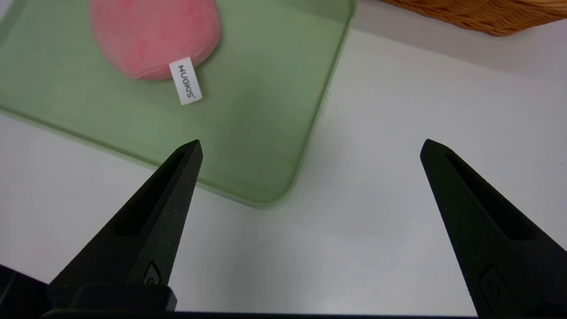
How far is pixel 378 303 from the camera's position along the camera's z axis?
0.881 ft

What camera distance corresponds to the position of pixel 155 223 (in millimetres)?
75

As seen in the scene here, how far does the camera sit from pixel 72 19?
0.33m

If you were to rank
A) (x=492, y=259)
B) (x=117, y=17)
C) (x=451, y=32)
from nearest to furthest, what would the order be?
(x=492, y=259) < (x=117, y=17) < (x=451, y=32)

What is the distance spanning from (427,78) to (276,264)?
252 millimetres

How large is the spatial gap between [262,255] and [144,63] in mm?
208

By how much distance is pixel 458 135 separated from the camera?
0.30 metres

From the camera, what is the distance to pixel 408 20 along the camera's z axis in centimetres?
32.4

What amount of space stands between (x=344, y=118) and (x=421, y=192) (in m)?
0.11

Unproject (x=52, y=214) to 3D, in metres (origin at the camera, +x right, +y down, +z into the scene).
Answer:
(-0.240, 0.054, 0.292)

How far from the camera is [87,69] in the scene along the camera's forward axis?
0.32 metres

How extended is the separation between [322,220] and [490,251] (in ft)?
0.70

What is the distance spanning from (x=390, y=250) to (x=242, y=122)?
0.645 ft

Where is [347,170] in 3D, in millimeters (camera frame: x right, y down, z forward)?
(63, 9, 293)

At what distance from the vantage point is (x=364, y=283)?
0.893 ft

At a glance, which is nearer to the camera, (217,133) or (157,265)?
(157,265)

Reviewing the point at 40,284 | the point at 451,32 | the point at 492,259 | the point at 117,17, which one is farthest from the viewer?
the point at 451,32

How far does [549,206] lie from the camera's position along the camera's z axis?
0.28 meters

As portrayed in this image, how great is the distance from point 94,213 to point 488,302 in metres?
0.33

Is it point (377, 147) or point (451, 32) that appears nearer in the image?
point (377, 147)

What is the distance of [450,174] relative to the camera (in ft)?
0.31

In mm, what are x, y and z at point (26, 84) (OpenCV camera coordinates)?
(-290, -86, 319)

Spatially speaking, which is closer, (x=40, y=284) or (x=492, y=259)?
(x=492, y=259)
